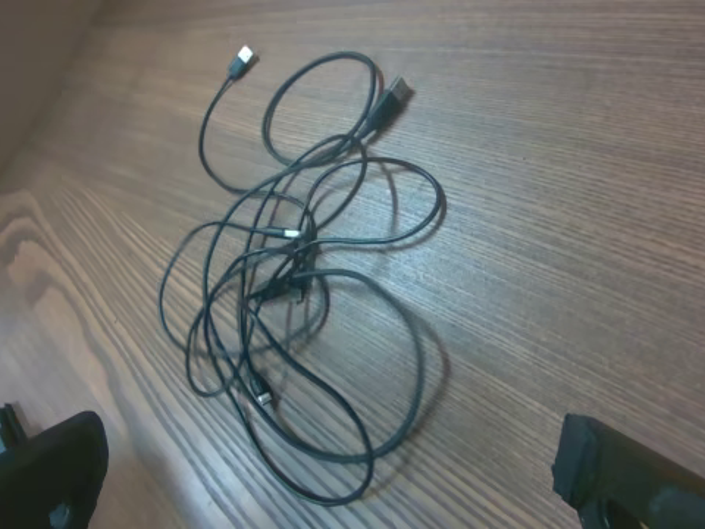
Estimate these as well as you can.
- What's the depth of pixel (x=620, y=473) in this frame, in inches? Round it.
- approx. 3 in
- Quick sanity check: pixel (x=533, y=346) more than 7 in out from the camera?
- yes
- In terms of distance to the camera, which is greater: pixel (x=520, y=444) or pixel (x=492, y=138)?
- pixel (x=492, y=138)
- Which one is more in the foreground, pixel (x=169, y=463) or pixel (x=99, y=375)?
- pixel (x=169, y=463)
